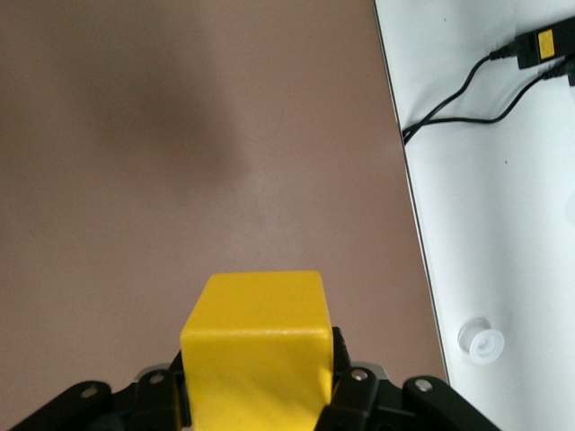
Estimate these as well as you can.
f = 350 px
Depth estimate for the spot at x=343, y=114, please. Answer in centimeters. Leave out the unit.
42.3
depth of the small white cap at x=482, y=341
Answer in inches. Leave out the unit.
20.4
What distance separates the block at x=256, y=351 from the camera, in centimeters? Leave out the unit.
11.4
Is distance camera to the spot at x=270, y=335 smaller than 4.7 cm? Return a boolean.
False
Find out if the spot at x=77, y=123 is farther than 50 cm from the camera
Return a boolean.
False
